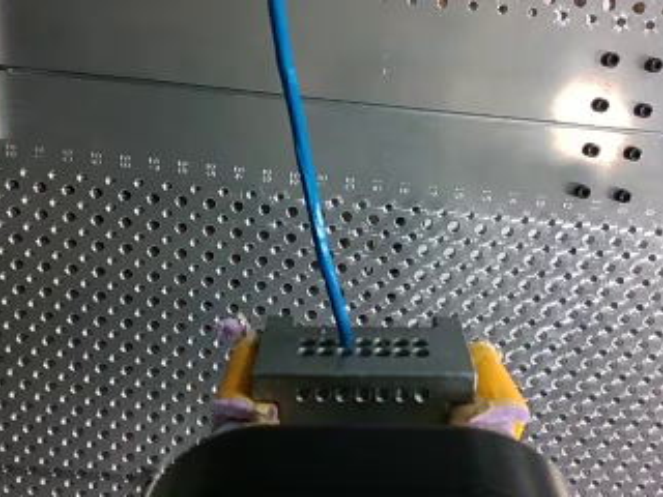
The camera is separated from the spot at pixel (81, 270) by 0.474 m.
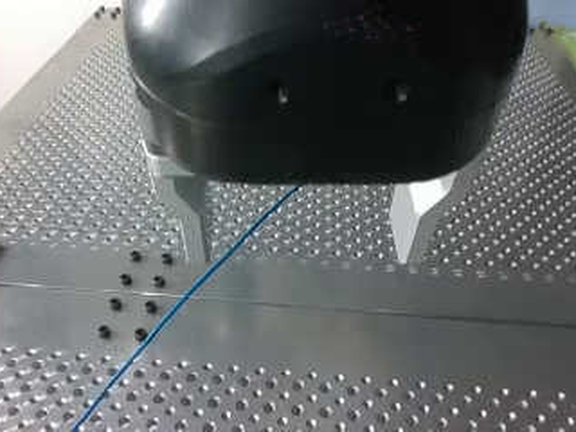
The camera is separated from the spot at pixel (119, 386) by 0.397 m.
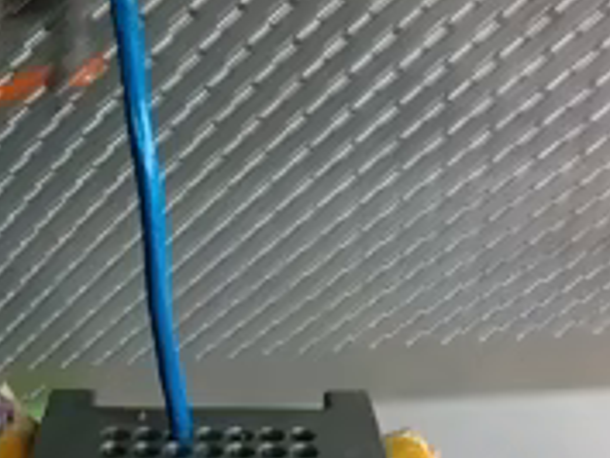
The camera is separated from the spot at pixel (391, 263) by 0.539 m.
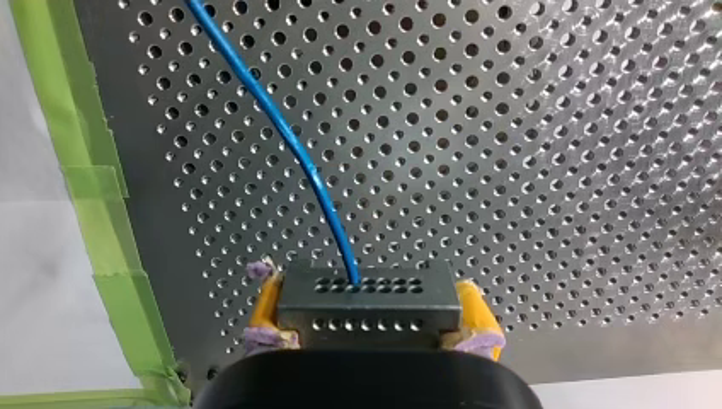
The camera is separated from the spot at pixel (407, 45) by 0.325 m.
